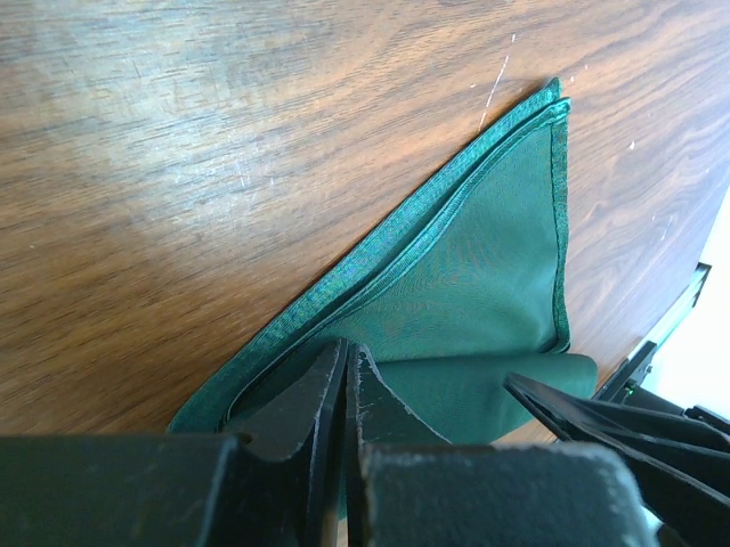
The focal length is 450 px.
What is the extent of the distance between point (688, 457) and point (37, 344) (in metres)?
0.193

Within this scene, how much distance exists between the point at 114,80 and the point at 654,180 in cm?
35.4

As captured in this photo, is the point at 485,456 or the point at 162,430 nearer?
the point at 485,456

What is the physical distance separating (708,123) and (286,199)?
41.0 centimetres

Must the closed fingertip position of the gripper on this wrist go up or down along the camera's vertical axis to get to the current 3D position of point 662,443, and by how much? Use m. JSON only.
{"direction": "down", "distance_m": 0.034}

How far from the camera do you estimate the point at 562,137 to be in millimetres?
197

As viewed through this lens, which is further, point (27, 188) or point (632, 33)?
point (632, 33)

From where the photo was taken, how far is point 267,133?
0.105m

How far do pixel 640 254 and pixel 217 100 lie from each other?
0.389 meters

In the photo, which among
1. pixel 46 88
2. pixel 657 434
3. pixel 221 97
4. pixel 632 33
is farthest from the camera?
pixel 632 33

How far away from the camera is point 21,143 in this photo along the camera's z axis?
76 millimetres

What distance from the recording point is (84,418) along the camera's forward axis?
102 mm

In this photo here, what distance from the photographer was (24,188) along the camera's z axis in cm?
7.8

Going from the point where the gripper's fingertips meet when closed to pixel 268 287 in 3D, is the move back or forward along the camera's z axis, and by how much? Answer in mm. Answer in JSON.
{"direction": "back", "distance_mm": 25}

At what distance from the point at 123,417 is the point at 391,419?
0.231ft

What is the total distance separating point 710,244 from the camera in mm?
635

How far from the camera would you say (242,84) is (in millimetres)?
97

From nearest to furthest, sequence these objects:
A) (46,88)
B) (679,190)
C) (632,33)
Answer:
(46,88) → (632,33) → (679,190)

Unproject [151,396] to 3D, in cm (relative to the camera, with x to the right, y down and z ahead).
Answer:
(-5.6, 3.0, 11.1)

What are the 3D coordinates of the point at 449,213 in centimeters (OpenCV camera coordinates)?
(2.9, -2.4, 16.5)

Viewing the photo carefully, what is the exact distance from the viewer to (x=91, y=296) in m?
0.093

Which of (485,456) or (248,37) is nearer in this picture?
(485,456)

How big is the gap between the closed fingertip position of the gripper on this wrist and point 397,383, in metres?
0.040

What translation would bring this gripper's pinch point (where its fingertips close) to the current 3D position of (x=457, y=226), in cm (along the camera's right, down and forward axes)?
(4.2, -4.4, 2.5)

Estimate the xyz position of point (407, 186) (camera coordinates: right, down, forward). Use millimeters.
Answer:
(12, -30, 146)

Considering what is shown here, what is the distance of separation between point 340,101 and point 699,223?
1.797 feet

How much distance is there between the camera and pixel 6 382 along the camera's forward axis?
0.289ft
